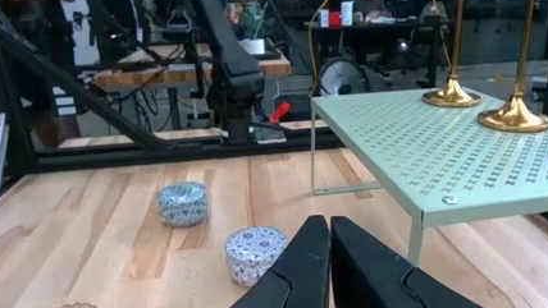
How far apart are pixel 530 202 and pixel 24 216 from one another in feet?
1.958

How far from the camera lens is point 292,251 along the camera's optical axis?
83 millimetres

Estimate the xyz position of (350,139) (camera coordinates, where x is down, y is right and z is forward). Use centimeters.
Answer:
(-1.3, 7.3, 39.3)

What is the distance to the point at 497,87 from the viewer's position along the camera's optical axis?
13.358ft

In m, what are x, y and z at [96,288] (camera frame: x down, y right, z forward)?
(0.135, -0.176, 0.421)

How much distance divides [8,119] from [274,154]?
1.418 ft

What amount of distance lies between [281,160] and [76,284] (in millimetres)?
382

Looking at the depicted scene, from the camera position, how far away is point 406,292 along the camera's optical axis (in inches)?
2.58

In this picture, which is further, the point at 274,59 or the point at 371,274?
the point at 274,59

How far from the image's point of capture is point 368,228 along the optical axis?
494mm

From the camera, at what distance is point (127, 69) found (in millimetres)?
1748

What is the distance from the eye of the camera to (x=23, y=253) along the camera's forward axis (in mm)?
490

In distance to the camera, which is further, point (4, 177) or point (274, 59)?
point (274, 59)

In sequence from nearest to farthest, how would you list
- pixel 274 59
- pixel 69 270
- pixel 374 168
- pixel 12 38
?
pixel 374 168
pixel 69 270
pixel 12 38
pixel 274 59

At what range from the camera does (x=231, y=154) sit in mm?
742

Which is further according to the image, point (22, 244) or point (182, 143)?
point (182, 143)

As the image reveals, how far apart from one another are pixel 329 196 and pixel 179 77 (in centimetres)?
124.9

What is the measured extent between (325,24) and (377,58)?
0.982m

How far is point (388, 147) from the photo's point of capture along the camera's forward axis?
35.9 cm

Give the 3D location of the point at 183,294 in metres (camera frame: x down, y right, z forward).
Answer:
(0.136, -0.086, 0.403)

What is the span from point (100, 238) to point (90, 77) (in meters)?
1.347

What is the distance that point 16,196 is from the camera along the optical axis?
2.111 feet

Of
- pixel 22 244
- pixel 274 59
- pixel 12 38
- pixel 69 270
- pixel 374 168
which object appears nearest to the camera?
pixel 374 168
